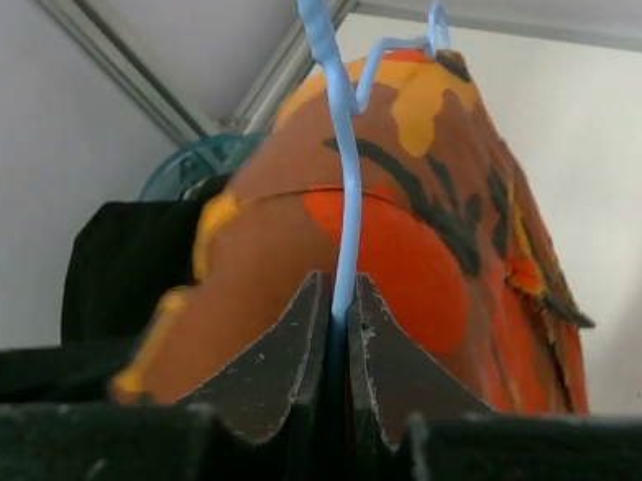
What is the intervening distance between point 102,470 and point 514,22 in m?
0.775

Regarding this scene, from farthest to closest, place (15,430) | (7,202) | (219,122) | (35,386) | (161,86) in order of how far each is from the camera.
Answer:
(219,122) → (161,86) → (7,202) → (35,386) → (15,430)

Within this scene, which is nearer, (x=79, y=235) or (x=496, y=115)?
(x=79, y=235)

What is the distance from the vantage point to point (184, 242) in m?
0.525

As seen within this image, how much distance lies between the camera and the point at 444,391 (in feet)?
0.274

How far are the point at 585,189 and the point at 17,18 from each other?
527 millimetres

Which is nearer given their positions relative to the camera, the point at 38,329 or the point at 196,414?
the point at 196,414

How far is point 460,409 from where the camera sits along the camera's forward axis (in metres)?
0.077

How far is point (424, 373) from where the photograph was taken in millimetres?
91

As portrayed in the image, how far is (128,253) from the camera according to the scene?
543 millimetres

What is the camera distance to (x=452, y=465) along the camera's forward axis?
0.033 m

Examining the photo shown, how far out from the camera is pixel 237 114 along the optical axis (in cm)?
79.2

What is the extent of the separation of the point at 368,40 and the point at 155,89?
28.8cm

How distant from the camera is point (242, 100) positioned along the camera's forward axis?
81.4cm

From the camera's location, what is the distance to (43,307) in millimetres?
669

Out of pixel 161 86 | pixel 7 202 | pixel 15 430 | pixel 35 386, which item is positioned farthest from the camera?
pixel 161 86

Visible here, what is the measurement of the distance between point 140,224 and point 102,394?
40.9 cm

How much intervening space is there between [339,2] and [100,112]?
35.6 centimetres

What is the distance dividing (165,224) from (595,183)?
1.281ft

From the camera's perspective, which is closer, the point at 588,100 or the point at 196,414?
the point at 196,414

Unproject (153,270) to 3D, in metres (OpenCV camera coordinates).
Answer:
(-0.133, 0.023, 0.523)

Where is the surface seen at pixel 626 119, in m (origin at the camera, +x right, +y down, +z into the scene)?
(0.299, -0.119, 0.606)

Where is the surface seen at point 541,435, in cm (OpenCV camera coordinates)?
(1.1, 1.0, 3.4)
